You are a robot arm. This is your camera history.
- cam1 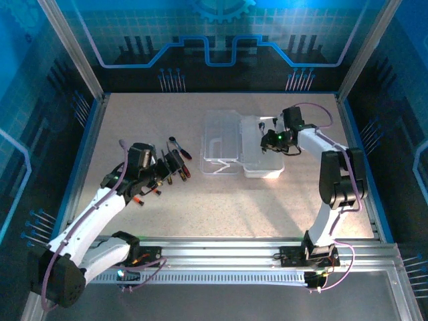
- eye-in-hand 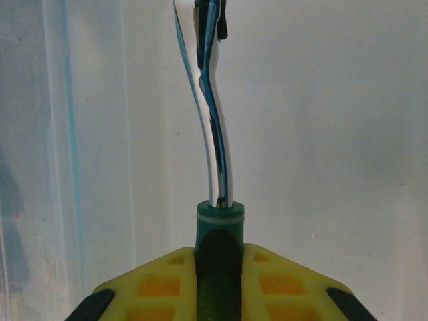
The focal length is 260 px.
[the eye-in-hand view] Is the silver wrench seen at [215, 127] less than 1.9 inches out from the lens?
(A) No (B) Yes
(A) No
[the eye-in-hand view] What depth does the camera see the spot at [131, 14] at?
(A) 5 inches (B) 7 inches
(B) 7 inches
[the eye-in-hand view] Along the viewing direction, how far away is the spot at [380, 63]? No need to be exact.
5 inches
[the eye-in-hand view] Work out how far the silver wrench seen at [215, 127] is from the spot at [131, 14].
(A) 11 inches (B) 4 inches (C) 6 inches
(C) 6 inches
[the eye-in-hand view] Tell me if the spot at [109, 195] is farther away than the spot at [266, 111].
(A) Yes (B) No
(A) Yes
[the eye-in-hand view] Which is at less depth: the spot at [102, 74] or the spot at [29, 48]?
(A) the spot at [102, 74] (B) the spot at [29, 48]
(A) the spot at [102, 74]
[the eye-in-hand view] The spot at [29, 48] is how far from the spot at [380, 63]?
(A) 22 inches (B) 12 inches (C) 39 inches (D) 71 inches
(B) 12 inches
